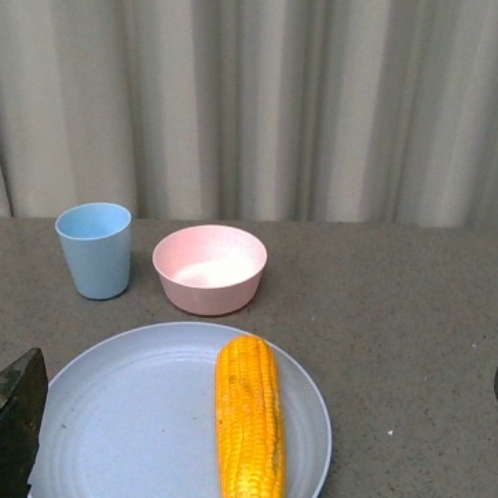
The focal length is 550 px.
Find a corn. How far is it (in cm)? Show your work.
Position in the image: (246, 370)
Endpoints: (218, 436), (284, 432)
Apparent span = √((284 − 218)² + (436 − 432)²) = 66 px
True span ≈ 4.6 cm
Depth = focal length × true span / apparent span = 550 × 4.6 / 66 = 38.3 cm
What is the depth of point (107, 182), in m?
0.72
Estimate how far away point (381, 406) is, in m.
0.45
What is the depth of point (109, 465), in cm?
40.0
